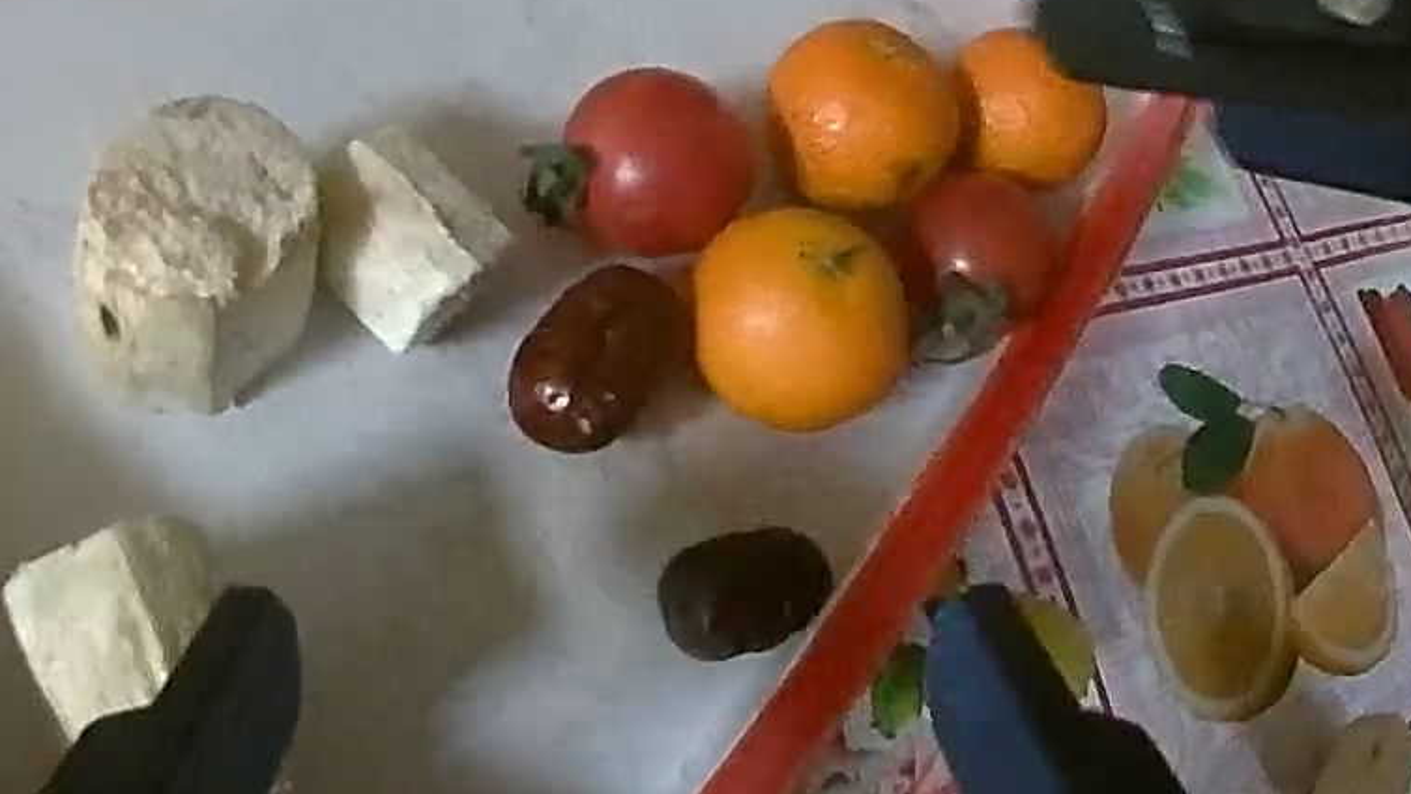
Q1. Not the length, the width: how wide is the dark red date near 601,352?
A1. 2.0 cm.

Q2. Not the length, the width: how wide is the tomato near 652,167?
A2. 3.1 cm.

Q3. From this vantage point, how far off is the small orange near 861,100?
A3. 19.4 cm.

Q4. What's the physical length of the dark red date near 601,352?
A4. 3.1 cm.

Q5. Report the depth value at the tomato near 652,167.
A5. 17.9 cm.

